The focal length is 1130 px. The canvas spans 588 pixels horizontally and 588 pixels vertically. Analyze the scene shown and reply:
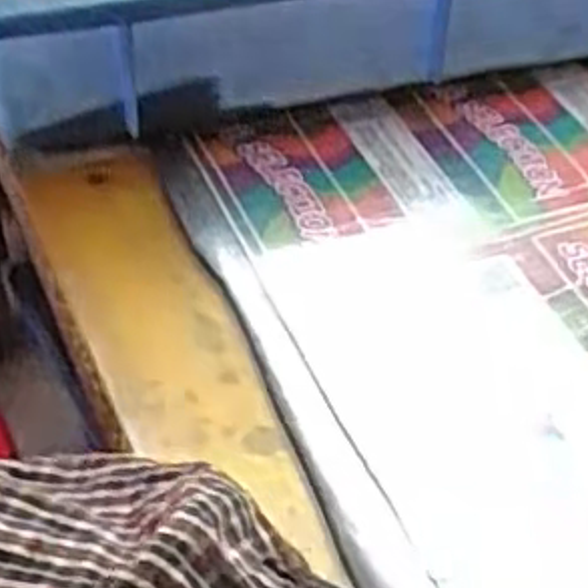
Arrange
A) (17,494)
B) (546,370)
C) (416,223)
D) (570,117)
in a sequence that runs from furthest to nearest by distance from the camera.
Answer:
(570,117)
(416,223)
(546,370)
(17,494)

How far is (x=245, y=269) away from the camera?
0.461 meters

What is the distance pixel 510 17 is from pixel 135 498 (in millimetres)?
342

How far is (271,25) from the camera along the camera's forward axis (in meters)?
0.504

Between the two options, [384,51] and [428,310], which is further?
[384,51]

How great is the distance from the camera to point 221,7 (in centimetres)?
48.4

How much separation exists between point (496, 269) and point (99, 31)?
19.0 centimetres

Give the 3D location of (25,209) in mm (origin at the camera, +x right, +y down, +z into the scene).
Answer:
(-112, -35, 491)

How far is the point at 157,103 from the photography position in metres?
0.535

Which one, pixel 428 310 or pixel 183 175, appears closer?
pixel 428 310

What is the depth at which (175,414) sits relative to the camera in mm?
410

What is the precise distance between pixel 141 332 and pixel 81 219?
0.234ft

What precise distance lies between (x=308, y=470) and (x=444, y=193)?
16.9cm

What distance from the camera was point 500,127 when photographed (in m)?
0.542

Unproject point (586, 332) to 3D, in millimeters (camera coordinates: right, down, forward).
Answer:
(117, 15, 443)

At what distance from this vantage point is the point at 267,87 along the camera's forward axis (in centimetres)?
53.1

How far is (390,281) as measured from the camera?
462 millimetres

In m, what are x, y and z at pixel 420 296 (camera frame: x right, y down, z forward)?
(0.051, 0.001, 0.454)

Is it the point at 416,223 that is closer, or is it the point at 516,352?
the point at 516,352

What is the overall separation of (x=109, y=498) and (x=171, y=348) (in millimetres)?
113

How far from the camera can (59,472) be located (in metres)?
0.335

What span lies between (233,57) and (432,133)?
0.101 m

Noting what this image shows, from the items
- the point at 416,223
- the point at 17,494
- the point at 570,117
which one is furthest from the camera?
the point at 570,117
